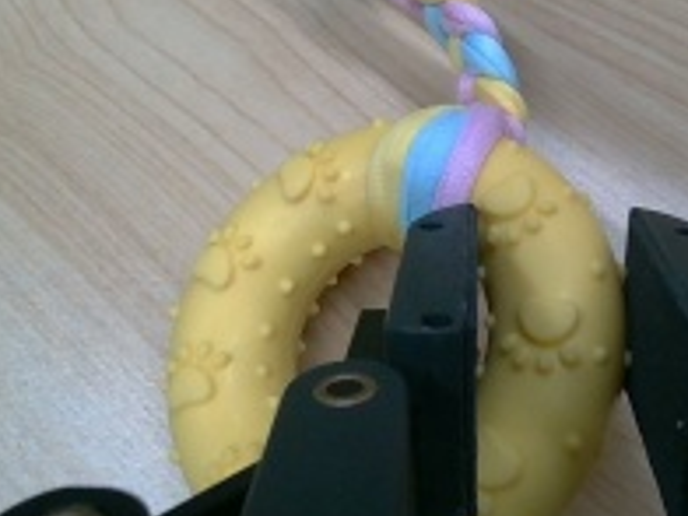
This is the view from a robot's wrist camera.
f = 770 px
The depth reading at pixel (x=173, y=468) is 12cm.
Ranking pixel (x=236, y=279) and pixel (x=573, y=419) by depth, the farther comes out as pixel (x=236, y=279).
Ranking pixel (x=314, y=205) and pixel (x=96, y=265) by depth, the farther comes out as pixel (x=96, y=265).
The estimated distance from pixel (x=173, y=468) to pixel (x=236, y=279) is 3cm.
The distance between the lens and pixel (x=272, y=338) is 11cm.
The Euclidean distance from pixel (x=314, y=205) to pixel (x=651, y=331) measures 5cm.
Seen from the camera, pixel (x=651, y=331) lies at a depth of 8cm.
